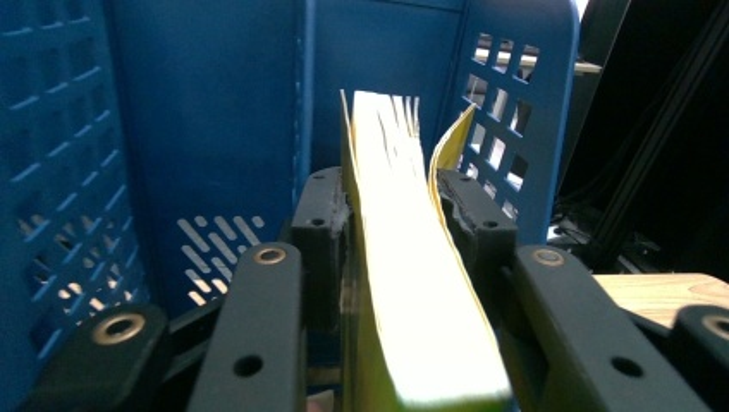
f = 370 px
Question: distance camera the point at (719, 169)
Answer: It's about 115.8cm away.

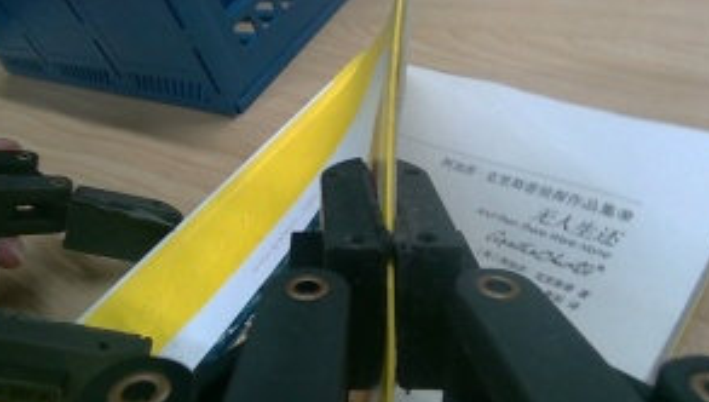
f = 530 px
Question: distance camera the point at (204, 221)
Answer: It's about 17.7cm away.

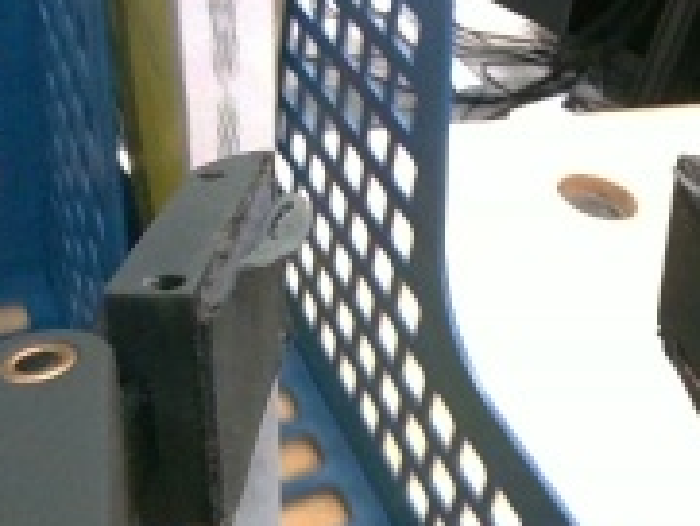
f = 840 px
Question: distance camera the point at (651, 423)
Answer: It's about 33.7cm away.

